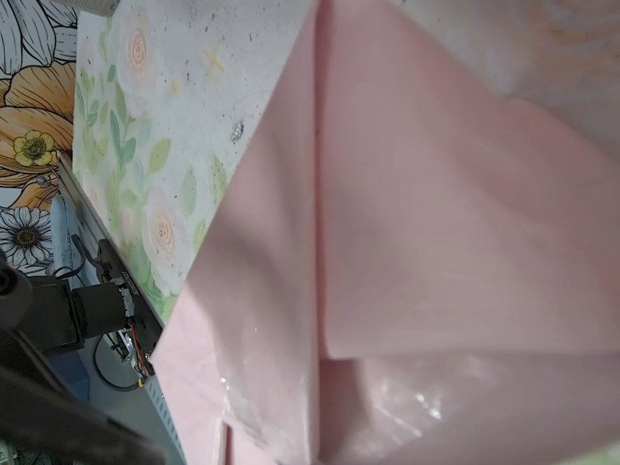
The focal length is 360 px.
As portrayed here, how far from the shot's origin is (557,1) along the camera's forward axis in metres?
0.16

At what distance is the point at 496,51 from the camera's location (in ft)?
0.58

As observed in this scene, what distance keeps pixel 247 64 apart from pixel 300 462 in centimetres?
26.6

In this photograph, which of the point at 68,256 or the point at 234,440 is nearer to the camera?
the point at 234,440

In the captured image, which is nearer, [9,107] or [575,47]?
[575,47]

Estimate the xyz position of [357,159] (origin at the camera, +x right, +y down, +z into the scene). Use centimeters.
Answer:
(0.8, -1.1, 6.6)

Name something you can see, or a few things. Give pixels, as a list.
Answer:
- paper (472, 223)

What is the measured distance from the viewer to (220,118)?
0.31m

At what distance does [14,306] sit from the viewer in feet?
0.34

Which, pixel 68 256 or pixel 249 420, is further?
pixel 68 256

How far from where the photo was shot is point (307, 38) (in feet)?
0.23

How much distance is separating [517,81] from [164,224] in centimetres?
33.5

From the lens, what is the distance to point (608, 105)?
0.499 ft

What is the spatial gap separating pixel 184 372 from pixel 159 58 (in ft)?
1.09

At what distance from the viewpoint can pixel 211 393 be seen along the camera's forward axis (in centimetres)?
10.6

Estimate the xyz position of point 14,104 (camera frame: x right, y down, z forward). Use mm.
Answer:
(-448, -178, 536)

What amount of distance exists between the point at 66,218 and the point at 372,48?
631 millimetres

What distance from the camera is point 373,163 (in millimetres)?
65
